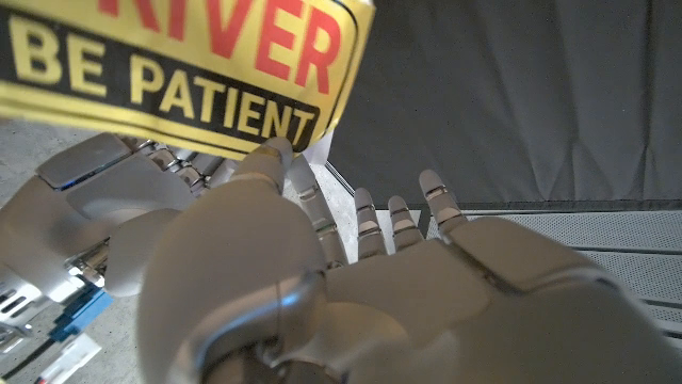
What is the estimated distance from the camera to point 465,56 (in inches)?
17.37

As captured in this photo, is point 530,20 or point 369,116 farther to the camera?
point 369,116

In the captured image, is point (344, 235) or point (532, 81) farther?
point (344, 235)

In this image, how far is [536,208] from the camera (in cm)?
62.3

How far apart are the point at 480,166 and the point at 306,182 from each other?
2.015 feet

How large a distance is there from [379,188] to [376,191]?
0.029 metres

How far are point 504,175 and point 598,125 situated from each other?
7.39 inches

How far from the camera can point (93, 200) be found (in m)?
0.155

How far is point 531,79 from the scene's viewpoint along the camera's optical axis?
0.420 meters

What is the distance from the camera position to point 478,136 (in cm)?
54.5

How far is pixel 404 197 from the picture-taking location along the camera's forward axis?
0.858 meters

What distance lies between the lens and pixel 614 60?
1.165ft

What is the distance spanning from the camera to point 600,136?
43.5 centimetres

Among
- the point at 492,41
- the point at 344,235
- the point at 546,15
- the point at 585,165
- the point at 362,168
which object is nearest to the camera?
the point at 546,15

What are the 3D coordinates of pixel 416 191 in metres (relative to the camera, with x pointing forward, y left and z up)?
(0.798, -0.269, 0.021)

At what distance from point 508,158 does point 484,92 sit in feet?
0.562

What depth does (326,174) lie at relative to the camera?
3.382 feet

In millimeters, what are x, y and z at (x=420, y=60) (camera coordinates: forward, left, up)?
(484, -172, 258)

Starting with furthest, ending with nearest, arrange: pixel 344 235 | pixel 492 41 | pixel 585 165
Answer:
pixel 344 235, pixel 585 165, pixel 492 41

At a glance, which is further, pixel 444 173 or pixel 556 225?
pixel 556 225

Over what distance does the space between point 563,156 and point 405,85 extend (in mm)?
352

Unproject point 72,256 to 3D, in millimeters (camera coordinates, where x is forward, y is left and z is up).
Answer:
(139, 154, -31)

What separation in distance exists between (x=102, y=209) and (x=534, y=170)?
0.724 m
